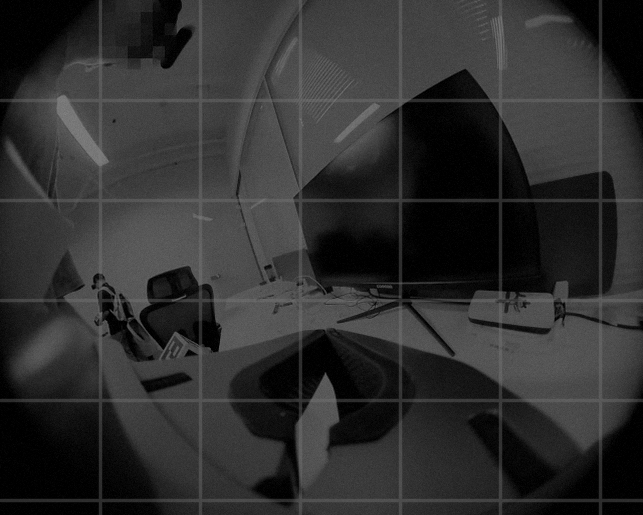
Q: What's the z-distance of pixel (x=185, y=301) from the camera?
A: Approximately 741 millimeters.
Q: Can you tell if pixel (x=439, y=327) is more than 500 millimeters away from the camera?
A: No.
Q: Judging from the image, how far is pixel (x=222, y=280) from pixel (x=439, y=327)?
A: The distance is about 3063 millimeters.
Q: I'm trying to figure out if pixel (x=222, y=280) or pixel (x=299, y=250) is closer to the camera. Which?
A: I'd say pixel (x=299, y=250).
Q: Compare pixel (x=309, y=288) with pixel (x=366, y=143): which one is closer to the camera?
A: Pretty sure it's pixel (x=366, y=143).
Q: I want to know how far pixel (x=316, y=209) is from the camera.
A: Roughly 481 millimeters.
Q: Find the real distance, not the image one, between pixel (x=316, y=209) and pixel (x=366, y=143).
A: Approximately 249 millimeters.
